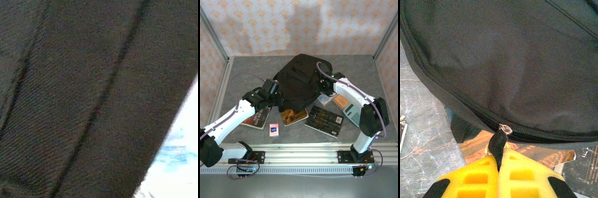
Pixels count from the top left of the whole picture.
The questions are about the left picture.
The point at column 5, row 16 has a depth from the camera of 156mm.
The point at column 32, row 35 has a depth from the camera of 153mm.
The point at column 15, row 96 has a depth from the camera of 153mm.
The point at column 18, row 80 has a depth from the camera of 153mm.
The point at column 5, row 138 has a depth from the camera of 153mm.
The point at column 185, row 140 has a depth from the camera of 196mm.
